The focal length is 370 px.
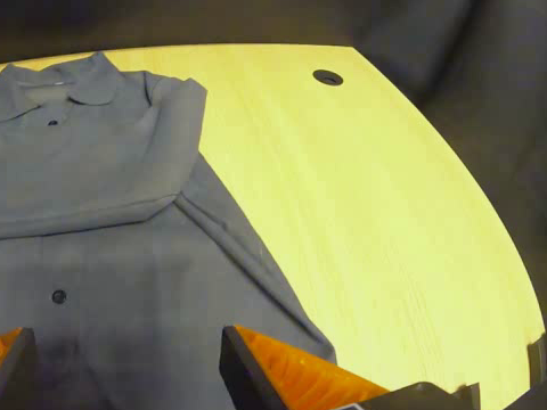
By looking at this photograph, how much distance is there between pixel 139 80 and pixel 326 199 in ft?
1.122

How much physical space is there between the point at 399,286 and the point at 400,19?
61.5 centimetres

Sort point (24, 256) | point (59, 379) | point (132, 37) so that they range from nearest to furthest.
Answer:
point (59, 379), point (24, 256), point (132, 37)

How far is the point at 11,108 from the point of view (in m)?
0.408

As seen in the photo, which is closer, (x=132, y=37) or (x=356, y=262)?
(x=356, y=262)

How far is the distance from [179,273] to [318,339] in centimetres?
14.0

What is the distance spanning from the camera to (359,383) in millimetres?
109

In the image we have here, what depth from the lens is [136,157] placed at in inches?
15.07

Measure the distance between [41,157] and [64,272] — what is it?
7.25 inches

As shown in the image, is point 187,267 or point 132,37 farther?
point 132,37

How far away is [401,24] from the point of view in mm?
668

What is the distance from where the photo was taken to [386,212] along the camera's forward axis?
0.420 meters

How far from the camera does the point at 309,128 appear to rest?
49.9cm

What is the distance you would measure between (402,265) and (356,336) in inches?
4.11

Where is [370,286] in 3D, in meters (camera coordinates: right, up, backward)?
(0.102, -0.088, -0.349)

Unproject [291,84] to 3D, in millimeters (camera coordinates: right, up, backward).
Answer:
(40, 216, -574)

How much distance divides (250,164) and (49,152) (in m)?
0.244

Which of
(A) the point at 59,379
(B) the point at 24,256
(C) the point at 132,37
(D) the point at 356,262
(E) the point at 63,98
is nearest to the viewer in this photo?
(A) the point at 59,379

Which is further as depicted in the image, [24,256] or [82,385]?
[24,256]

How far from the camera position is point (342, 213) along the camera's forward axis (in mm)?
404

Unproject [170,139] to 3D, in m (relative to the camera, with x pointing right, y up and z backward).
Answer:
(-0.114, 0.084, -0.393)

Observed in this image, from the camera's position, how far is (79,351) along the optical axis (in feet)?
0.770

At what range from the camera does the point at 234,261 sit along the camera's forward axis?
330 mm
